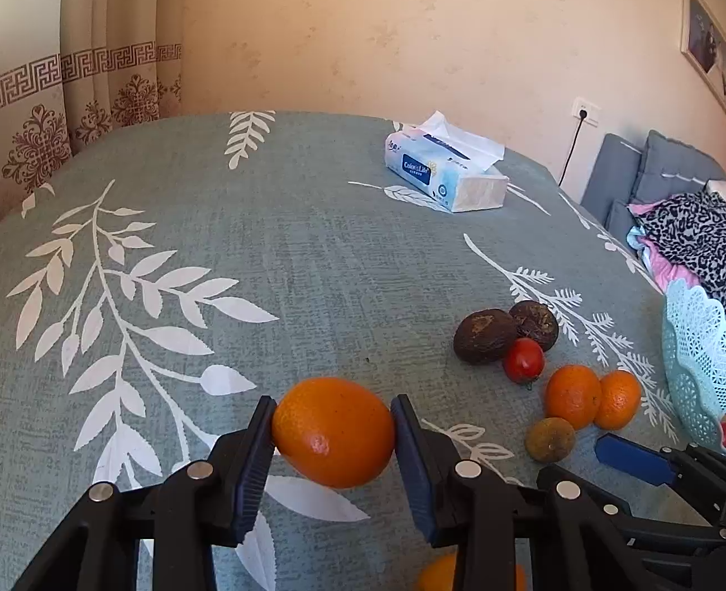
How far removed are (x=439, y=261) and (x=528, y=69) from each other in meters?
1.224

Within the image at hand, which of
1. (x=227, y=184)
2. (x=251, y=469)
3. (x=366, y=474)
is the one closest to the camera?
(x=251, y=469)

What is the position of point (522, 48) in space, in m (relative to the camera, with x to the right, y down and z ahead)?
(0.602, -0.904, 0.918)

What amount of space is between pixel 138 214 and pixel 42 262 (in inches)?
3.86

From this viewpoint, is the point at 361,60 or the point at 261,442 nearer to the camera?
the point at 261,442

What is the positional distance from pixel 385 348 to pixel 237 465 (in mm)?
133

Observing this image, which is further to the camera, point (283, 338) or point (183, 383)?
point (283, 338)

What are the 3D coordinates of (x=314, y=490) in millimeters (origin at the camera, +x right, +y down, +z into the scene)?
(-20, 83, 130)

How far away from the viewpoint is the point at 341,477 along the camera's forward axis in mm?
93

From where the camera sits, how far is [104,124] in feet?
1.369

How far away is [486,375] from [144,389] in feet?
0.632

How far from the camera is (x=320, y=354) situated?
18.6 cm

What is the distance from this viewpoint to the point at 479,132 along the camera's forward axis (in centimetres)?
112.6

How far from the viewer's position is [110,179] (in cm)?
29.4

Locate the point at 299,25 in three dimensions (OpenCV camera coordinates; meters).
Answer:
(-0.166, -0.817, 0.787)

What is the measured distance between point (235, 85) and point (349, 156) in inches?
30.02

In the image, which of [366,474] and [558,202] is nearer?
[366,474]

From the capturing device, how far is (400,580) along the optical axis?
4.09 inches

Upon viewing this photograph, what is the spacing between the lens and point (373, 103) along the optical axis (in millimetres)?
1001

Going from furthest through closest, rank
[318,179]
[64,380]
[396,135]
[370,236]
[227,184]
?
1. [396,135]
2. [318,179]
3. [227,184]
4. [370,236]
5. [64,380]

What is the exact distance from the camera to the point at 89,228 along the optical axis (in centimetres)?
22.4

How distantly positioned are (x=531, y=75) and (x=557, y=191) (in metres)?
0.889

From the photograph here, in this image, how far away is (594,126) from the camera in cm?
114.9
